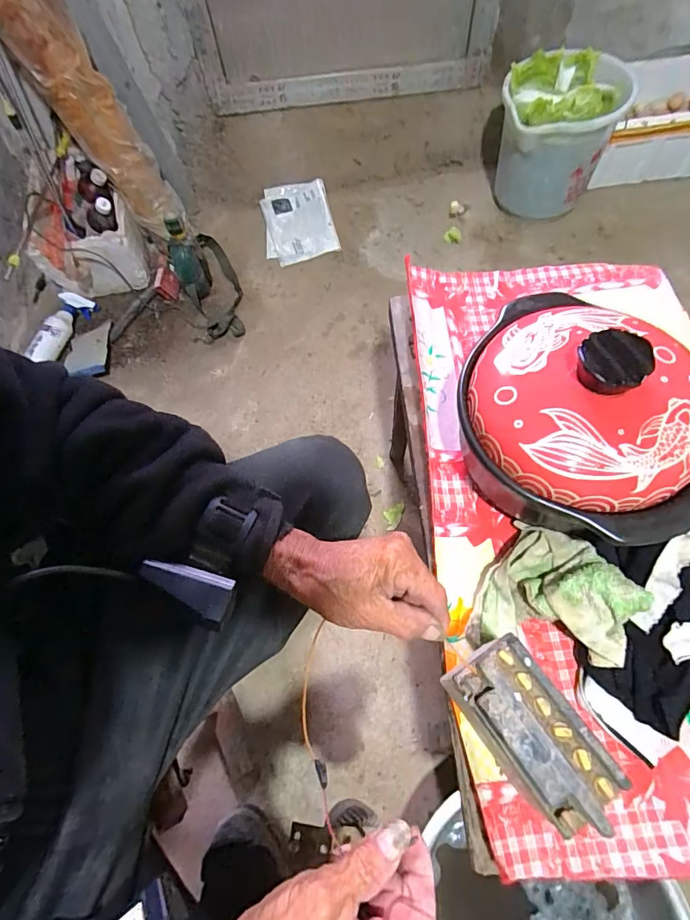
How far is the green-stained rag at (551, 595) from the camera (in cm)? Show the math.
Edges: (480, 580), (649, 609)
Real span ≈ 16.6 cm
Apparent span = √((649 − 480)² + (609 − 580)²) = 171 px
Focal length ≈ 450 px
Depth = focal length × real span / apparent span = 450 × 16.6 / 171 = 43.7 cm
